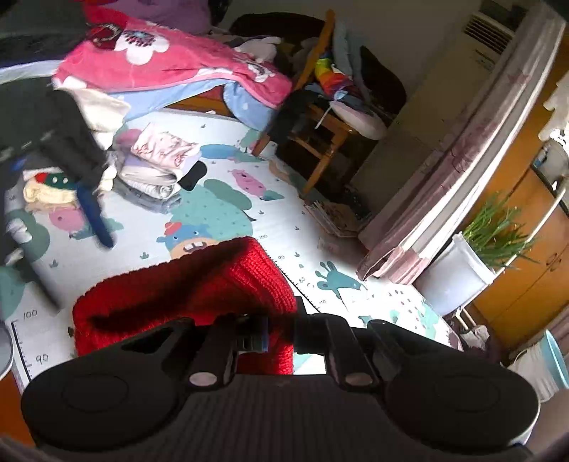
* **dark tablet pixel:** Can't see any dark tablet
* **estimated depth of the wooden chair:** 43.9 in
